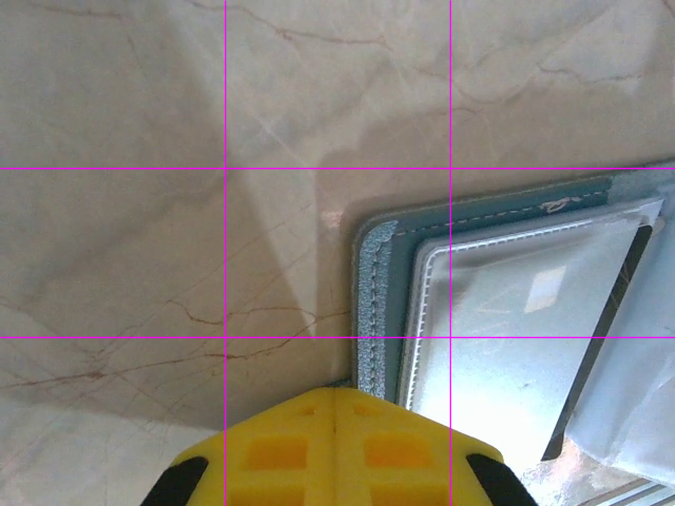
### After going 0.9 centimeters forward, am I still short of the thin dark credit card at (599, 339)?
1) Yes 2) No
1

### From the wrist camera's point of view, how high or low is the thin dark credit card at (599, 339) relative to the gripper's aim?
up: 0.2 centimeters

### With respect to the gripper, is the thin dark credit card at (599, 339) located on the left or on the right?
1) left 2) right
2

